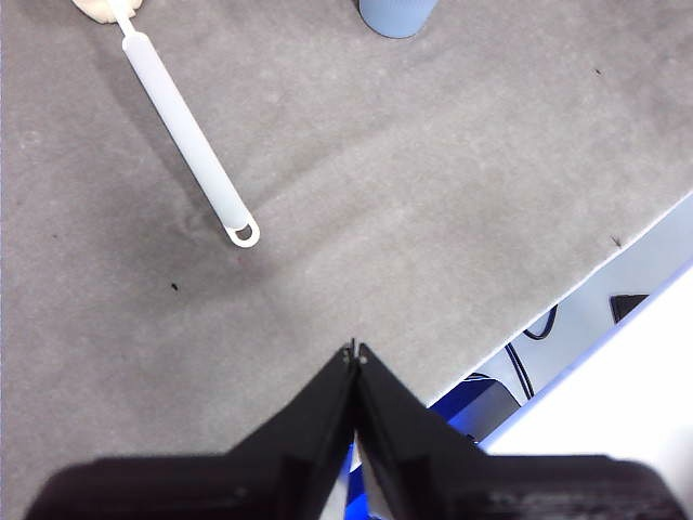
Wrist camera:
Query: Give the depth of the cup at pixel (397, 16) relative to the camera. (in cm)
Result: 37.3 centimeters
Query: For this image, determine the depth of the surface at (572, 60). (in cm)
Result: 42.7 centimeters
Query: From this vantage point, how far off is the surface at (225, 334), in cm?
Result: 30.0 centimeters
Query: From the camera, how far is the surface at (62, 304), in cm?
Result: 29.1 centimeters
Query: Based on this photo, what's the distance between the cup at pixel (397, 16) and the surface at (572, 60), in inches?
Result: 6.5 inches
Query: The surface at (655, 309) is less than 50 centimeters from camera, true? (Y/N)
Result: Y
